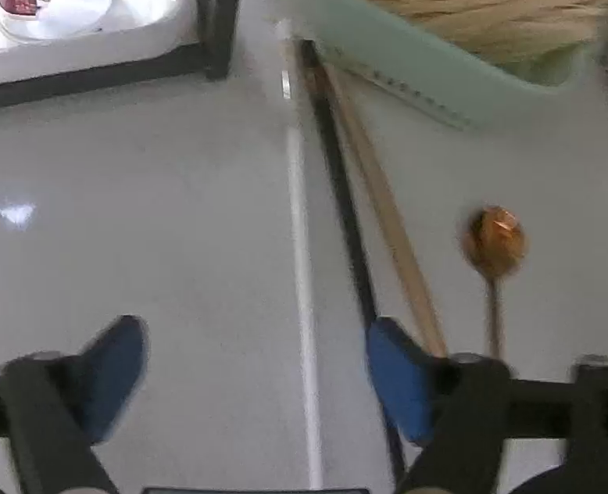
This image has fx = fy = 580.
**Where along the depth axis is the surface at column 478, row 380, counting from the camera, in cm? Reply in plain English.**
In camera coordinates, the surface at column 478, row 380 has a depth of 9.5 centimeters.

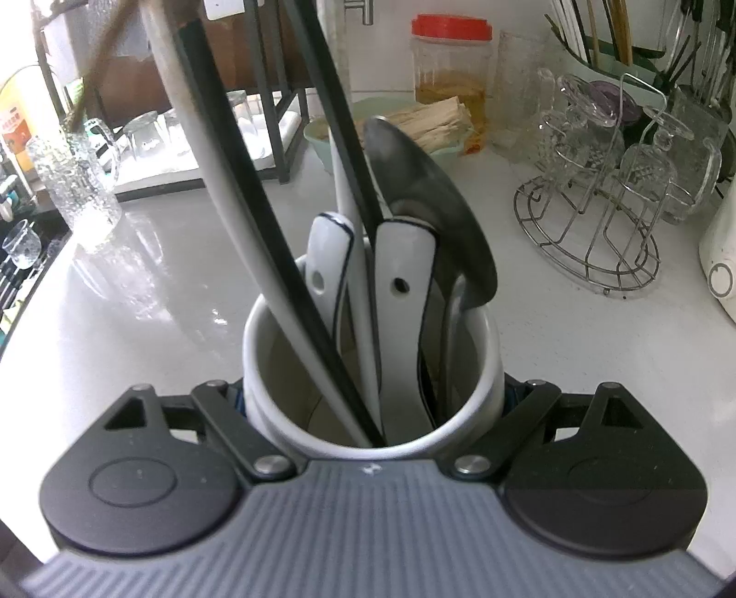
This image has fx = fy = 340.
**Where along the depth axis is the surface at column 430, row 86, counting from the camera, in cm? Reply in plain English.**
In camera coordinates, the surface at column 430, row 86 has a depth of 33.8 centimeters.

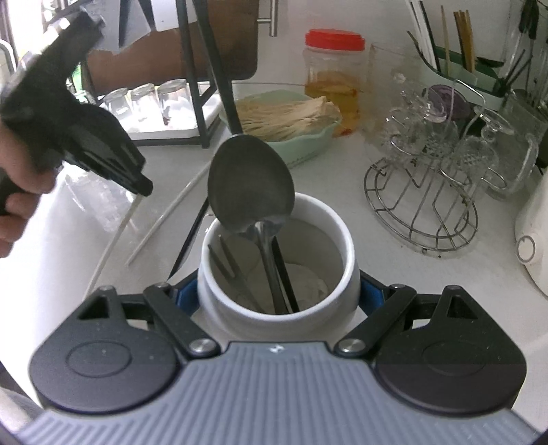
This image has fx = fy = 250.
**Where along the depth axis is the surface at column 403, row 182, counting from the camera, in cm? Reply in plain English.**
In camera coordinates, the surface at column 403, row 182 has a depth of 31.5 centimeters.

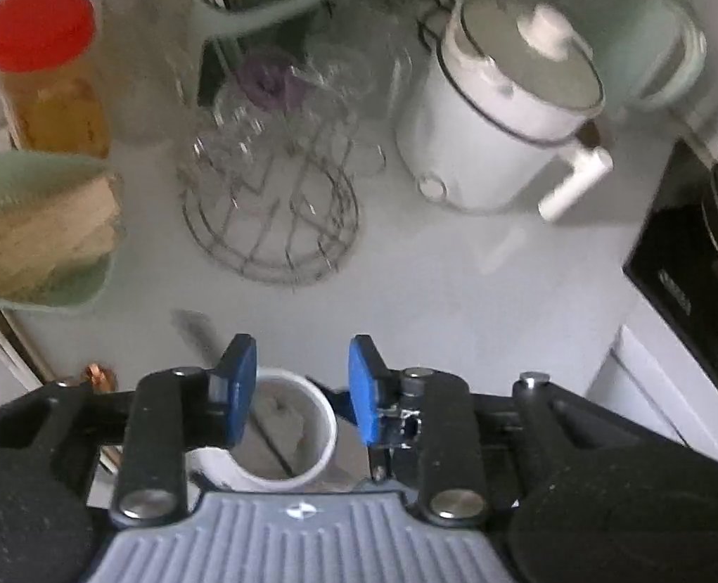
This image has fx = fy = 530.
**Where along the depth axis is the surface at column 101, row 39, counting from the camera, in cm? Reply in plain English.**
In camera coordinates, the surface at column 101, row 39 has a depth of 35.6 centimeters.

